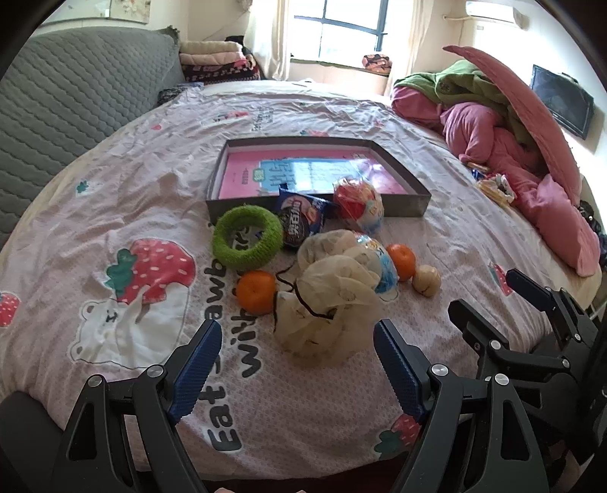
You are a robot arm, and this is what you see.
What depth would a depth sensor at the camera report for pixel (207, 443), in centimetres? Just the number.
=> 11.9
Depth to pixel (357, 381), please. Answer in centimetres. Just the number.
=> 15.8
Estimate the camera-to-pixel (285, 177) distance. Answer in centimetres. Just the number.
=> 34.5
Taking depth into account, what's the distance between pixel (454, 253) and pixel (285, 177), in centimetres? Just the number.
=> 26.7
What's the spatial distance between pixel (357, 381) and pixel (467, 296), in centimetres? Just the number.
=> 16.7
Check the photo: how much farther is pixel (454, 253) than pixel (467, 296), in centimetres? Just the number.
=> 3.8
